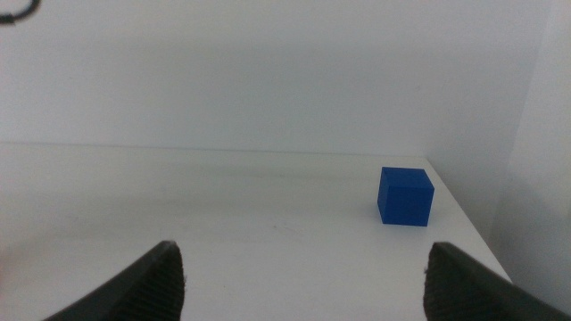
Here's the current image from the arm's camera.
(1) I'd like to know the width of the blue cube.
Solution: 62 millimetres
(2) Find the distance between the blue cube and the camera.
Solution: 468 millimetres
